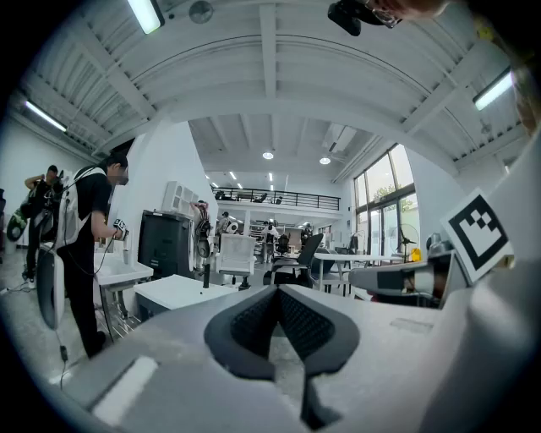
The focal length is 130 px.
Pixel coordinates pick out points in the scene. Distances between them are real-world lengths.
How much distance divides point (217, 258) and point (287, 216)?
5.526m

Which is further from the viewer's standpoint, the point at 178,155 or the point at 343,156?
the point at 343,156

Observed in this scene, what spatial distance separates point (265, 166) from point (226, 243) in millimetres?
5806

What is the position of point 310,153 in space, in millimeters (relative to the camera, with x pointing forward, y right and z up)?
(5691, 1853, 3233)

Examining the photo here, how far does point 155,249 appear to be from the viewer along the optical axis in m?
1.181

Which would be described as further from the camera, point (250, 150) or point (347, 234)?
point (250, 150)

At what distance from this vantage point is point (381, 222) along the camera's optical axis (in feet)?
12.366

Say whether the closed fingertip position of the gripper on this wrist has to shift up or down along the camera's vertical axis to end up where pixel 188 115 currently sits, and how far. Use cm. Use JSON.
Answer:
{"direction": "up", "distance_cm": 148.2}

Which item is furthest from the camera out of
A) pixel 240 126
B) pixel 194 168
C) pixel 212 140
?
pixel 212 140

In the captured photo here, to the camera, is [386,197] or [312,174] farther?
[312,174]

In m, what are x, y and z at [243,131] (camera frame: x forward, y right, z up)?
(5.215, -1.354, 4.137)

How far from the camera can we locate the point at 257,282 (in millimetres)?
2307

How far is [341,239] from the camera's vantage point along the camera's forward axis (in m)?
5.774

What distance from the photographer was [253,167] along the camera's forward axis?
21.219 feet

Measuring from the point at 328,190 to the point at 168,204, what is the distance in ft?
22.466

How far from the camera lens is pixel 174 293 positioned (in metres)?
0.622

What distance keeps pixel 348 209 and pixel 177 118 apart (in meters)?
6.619

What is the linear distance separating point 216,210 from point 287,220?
3.784 m

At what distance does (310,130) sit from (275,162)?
244.5 centimetres

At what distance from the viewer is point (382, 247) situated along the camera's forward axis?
3595 mm

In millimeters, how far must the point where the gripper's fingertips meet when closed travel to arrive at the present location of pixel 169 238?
1707

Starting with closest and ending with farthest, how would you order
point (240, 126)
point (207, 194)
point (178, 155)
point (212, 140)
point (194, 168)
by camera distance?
point (178, 155) → point (194, 168) → point (207, 194) → point (240, 126) → point (212, 140)

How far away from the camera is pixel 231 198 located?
6956 millimetres

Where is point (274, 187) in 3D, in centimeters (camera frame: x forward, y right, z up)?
(736.1, 9.3, 189.6)

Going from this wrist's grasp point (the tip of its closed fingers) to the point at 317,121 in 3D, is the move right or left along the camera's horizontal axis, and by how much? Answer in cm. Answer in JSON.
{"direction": "right", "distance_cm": 170.6}

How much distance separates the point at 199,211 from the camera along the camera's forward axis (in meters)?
2.631

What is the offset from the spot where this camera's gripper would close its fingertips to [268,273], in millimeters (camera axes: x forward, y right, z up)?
(1361, -60, -602)
